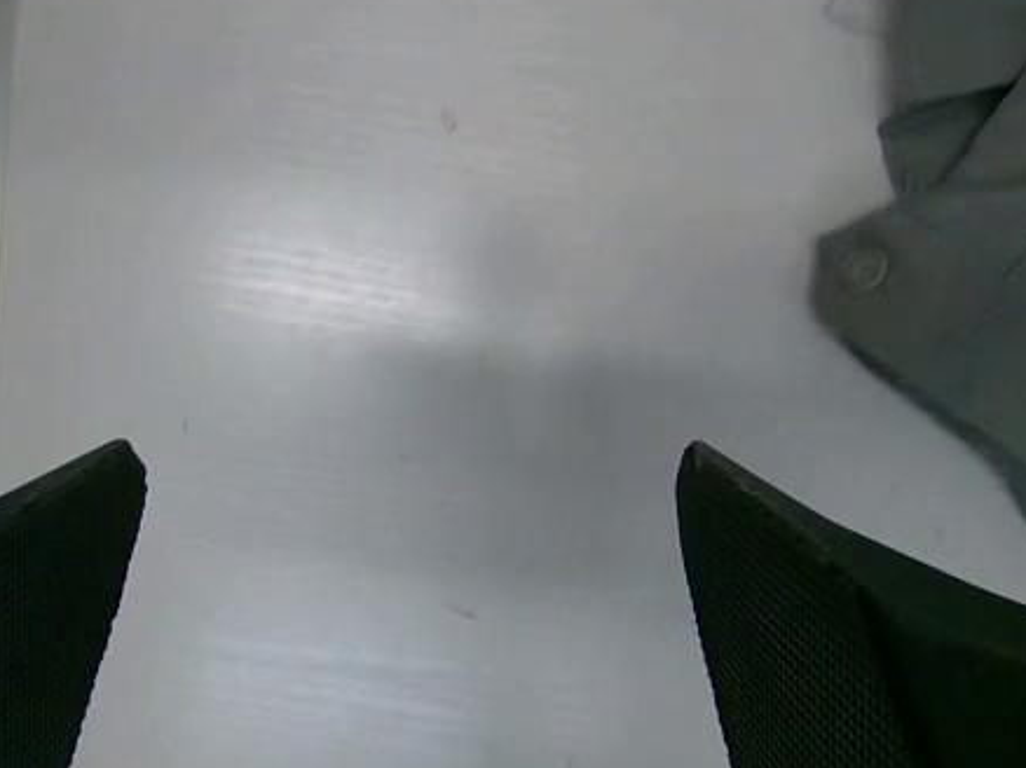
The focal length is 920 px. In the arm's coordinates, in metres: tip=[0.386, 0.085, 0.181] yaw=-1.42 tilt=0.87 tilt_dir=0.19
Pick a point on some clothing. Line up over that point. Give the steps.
Clothing: pixel (1015, 293)
Spot straight below the gripper: (449, 390)
Offset right in the picture ≈ 0.175 m
Offset up in the picture ≈ 0.033 m
Picture right, in the arm's axes = (cos(yaw), sin(yaw)) = (cos(-1.42), sin(-1.42)) = (0.150, -0.989)
Picture up, in the arm's axes = (-sin(yaw), cos(yaw)) = (0.989, 0.150)
Move = offset right × picture right + offset up × picture up = 0.175 × (0.150, -0.989) + 0.033 × (0.989, 0.150) = (0.059, -0.168) m
Target = tip + move = (0.386, 0.085) + (0.059, -0.168) = (0.445, -0.083) m
Distance to move = √(0.059² + (-0.168)²) = 0.178 m
Already lined up (within 0.02 m)? 0.178 ≥ 0.02, so no
